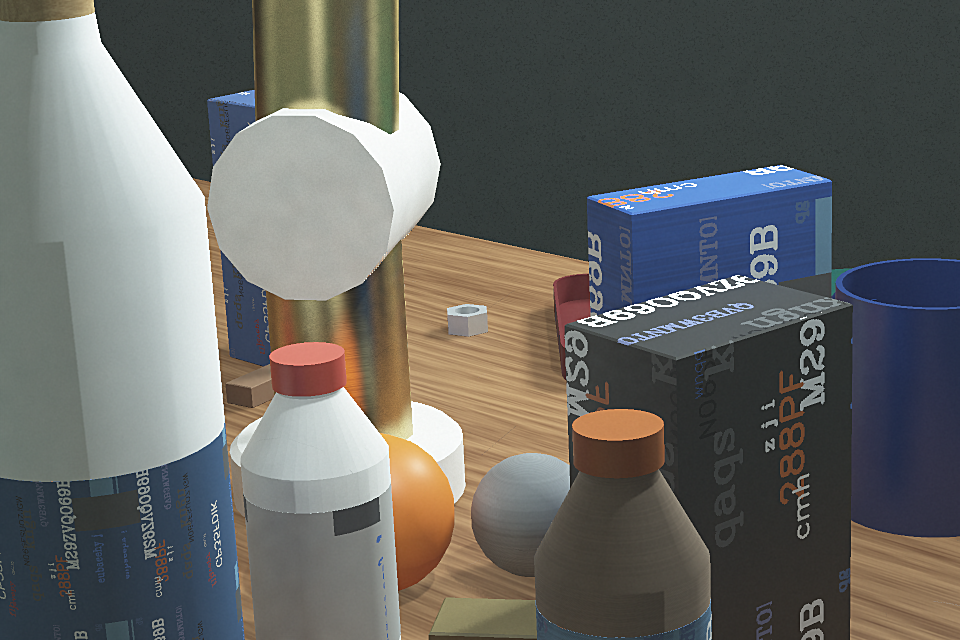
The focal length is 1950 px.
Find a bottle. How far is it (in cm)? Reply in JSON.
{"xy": [621, 543], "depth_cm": 62.9}
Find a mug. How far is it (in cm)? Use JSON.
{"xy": [905, 395], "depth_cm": 90.5}
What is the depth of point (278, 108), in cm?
91.8
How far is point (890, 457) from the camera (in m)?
0.917
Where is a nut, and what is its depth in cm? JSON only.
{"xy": [467, 320], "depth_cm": 125.7}
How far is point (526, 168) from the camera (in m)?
3.537
